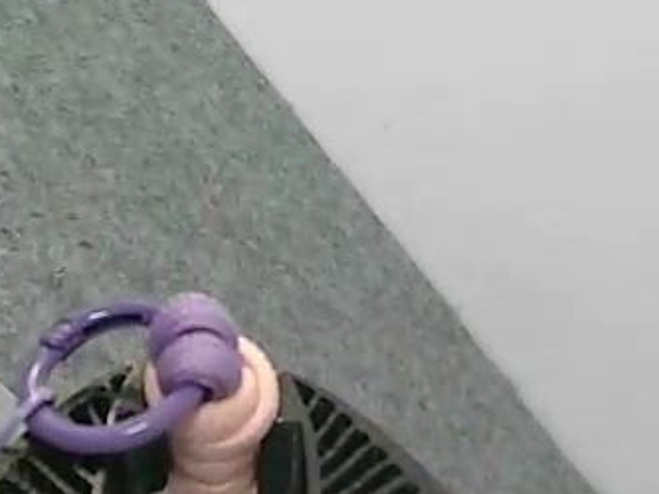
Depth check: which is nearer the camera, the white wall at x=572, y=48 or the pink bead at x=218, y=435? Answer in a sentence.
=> Of the white wall at x=572, y=48 and the pink bead at x=218, y=435, the one in front from the camera's view is the pink bead.
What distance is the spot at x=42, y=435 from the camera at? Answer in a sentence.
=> The spot at x=42, y=435 lies at roughly 0.099 m from the camera.
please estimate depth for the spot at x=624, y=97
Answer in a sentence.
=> From the lens, the spot at x=624, y=97 is about 0.440 m away.
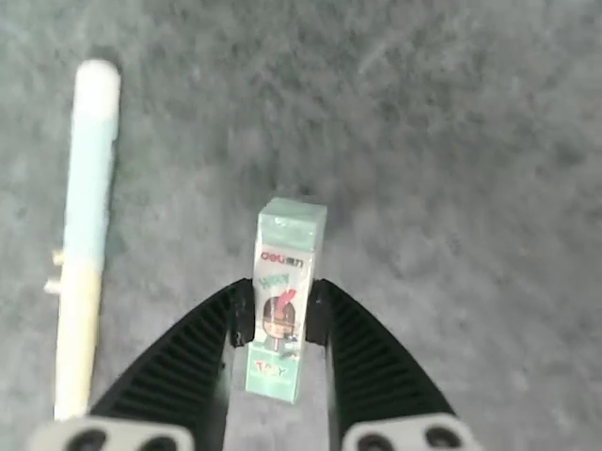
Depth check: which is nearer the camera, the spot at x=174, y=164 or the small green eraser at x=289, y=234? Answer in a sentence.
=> Of the spot at x=174, y=164 and the small green eraser at x=289, y=234, the one in front from the camera's view is the small green eraser at x=289, y=234.
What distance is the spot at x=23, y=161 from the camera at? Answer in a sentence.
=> The spot at x=23, y=161 lies at roughly 0.147 m from the camera.
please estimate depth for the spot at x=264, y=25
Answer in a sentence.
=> From the lens, the spot at x=264, y=25 is about 0.125 m away.
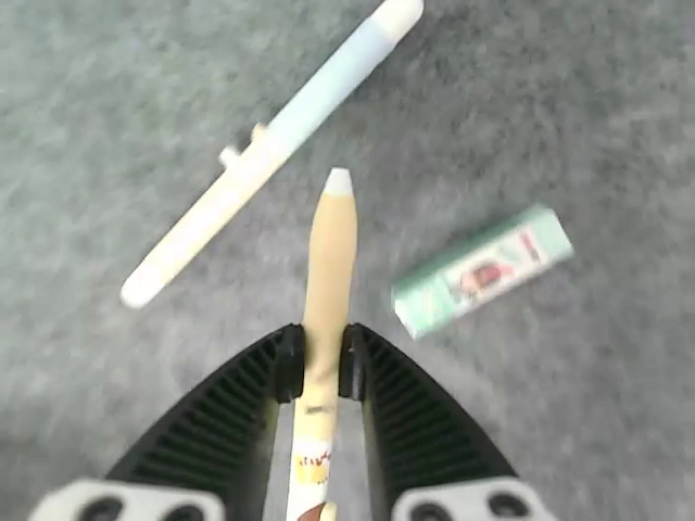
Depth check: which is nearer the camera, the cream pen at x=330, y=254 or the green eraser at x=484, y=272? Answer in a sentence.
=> Of the cream pen at x=330, y=254 and the green eraser at x=484, y=272, the one in front from the camera's view is the cream pen.
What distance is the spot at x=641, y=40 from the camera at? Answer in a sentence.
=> The spot at x=641, y=40 lies at roughly 0.156 m from the camera.
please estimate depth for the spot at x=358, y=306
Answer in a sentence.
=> From the lens, the spot at x=358, y=306 is about 0.186 m away.
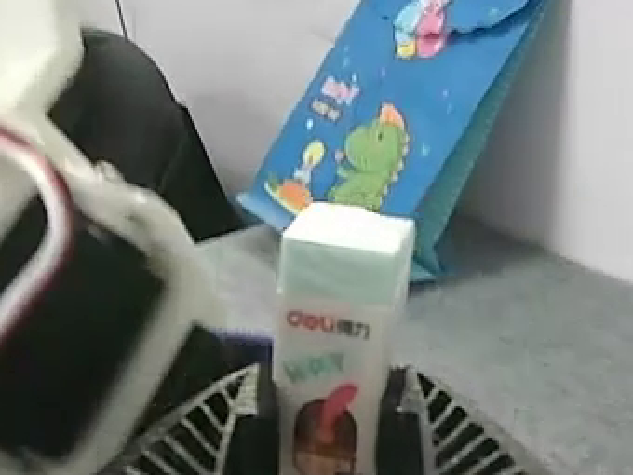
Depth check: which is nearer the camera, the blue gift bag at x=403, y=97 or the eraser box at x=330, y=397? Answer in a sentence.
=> Of the blue gift bag at x=403, y=97 and the eraser box at x=330, y=397, the one in front from the camera's view is the eraser box.
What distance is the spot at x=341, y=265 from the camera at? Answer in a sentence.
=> The spot at x=341, y=265 lies at roughly 0.116 m from the camera.
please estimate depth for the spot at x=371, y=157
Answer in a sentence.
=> From the lens, the spot at x=371, y=157 is about 0.608 m away.
